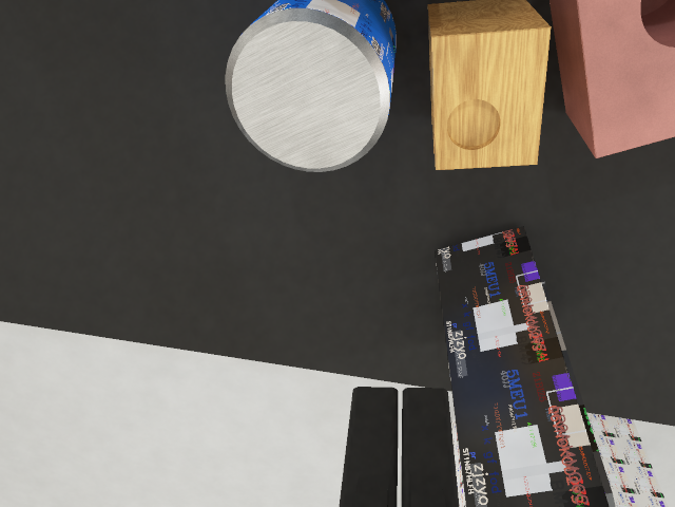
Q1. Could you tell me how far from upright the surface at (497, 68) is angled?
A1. Approximately 90 degrees.

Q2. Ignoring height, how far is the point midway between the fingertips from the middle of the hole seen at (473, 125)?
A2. Approximately 3 centimeters.

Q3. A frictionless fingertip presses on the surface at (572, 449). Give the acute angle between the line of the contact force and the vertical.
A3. Approximately 79 degrees.

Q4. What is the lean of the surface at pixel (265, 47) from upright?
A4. Approximately 90 degrees.

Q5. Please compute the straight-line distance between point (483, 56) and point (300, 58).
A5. Approximately 9 centimeters.

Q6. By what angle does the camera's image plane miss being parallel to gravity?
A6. Approximately 52 degrees.

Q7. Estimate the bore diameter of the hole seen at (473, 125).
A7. Approximately 3 centimeters.

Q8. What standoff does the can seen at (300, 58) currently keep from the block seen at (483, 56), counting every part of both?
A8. Approximately 2 centimeters.

